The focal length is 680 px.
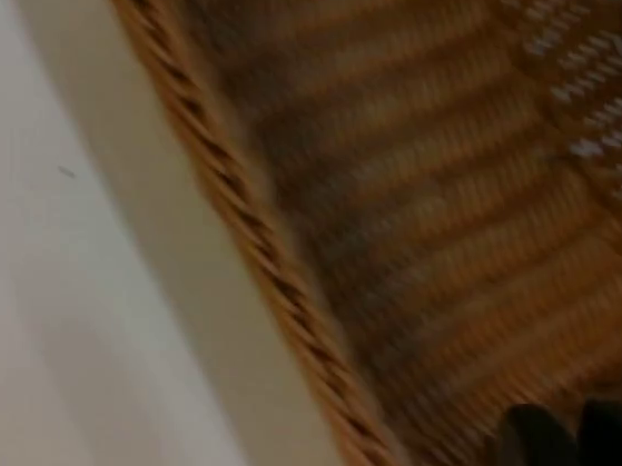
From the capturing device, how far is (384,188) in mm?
292

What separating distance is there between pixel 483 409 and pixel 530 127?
0.127m

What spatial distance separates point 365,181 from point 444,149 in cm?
4.0

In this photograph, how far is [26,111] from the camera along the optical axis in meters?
0.275

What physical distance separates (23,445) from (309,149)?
0.523 ft

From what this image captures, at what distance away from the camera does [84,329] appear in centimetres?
26.5

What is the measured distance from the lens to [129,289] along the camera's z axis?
271 millimetres

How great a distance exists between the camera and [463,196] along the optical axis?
299mm

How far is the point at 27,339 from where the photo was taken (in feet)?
0.855

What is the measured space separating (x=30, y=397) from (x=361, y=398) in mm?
127

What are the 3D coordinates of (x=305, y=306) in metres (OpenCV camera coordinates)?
(-0.002, 0.024, 0.223)

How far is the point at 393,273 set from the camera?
0.287 meters

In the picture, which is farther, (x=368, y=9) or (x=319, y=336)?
(x=368, y=9)

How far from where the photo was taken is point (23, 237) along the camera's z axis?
0.267 metres

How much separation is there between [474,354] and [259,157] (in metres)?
0.123

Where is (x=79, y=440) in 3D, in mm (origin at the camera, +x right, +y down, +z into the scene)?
(-88, 79, 258)

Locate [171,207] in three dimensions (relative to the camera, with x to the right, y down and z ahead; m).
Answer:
(-0.057, -0.010, 0.280)

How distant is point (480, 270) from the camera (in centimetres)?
29.5

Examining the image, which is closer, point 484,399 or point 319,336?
point 319,336

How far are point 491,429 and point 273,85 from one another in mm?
169

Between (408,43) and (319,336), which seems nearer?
(319,336)
